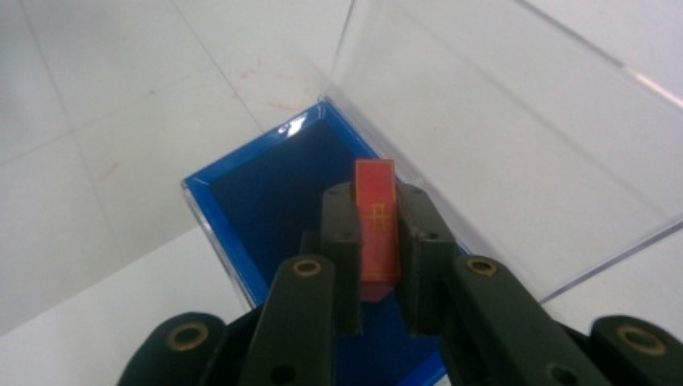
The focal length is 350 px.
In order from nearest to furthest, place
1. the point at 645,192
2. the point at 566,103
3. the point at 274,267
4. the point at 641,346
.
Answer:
the point at 641,346 → the point at 274,267 → the point at 645,192 → the point at 566,103

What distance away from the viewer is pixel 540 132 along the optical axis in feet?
0.623

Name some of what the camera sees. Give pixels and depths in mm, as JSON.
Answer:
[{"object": "red tile", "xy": [376, 217], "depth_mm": 92}, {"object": "blue box", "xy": [266, 185], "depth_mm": 163}]

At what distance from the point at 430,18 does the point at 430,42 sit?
0.076ft

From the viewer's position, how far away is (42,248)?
0.170 metres

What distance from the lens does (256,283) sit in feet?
0.467

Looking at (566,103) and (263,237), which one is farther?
(566,103)

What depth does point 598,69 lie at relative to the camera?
0.209 m

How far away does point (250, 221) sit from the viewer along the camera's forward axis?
155mm

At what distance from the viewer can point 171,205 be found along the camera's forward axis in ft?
0.585

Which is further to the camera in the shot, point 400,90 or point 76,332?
point 400,90

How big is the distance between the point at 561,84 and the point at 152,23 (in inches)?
10.58

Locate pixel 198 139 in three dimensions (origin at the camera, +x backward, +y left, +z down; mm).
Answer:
(-196, 80, -30)

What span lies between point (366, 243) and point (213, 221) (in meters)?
0.092

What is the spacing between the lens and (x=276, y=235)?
0.152 m

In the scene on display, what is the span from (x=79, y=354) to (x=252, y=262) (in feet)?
0.273

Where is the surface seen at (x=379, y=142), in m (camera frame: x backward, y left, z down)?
(-0.190, -0.021, -0.027)

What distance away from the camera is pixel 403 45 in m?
0.223
